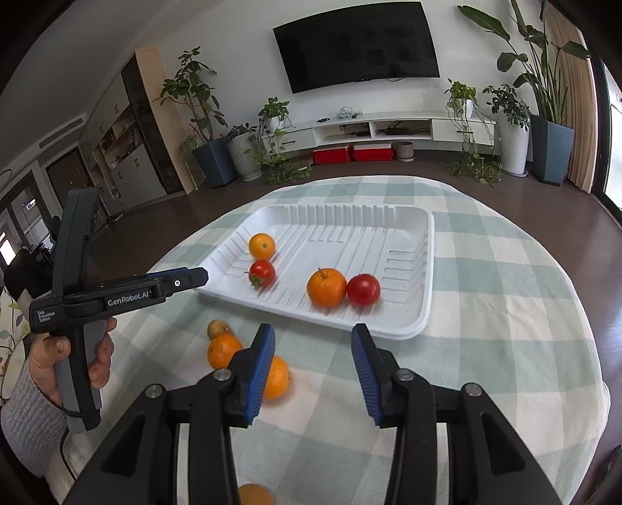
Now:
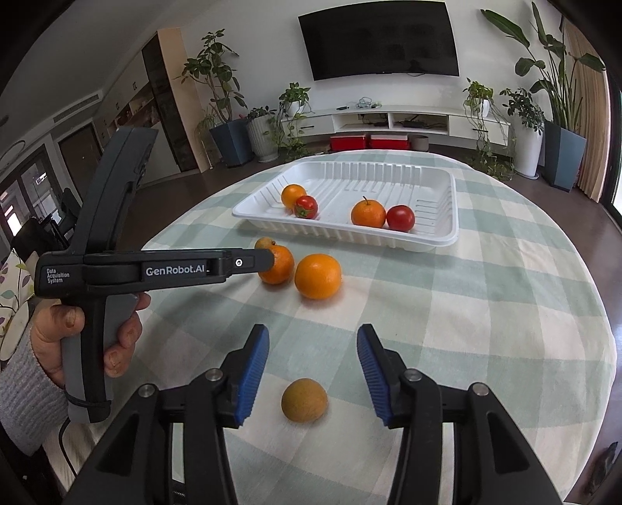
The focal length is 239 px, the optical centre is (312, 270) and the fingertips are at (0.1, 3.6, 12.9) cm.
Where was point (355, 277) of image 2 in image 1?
[307, 371]
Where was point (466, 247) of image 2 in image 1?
[441, 320]
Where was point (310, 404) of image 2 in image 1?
out of view
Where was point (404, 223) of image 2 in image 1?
[366, 298]
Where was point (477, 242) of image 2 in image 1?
[456, 310]
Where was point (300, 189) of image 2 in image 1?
[266, 237]
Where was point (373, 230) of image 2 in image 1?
[329, 313]
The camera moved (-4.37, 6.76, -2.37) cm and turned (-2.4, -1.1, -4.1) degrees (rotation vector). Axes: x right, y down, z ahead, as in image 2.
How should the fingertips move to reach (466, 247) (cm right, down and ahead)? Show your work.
In image 1: (441, 320)
Lens distortion: too large to triangulate
Depth by eye ≈ 20.8 cm
Right of the camera ≈ 15.8 cm
Down from the camera ≈ -2.3 cm
From the fingertips = (right, down, depth) − fingertips = (15.8, -2.3, 20.8) − (0.1, 3.6, 12.9) = (15.7, -5.9, 7.9) cm
Between the fingers? no
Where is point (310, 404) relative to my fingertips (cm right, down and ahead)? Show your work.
In image 1: out of view, so can't triangulate
Depth by eye ≈ 12.1 cm
Right of the camera ≈ -0.1 cm
Down from the camera ≈ 7.7 cm
From the fingertips = (right, down, depth) − fingertips = (-0.1, 7.7, 12.1) − (0.1, 3.6, 12.9) = (-0.2, 4.1, -0.8) cm
Between the fingers? no
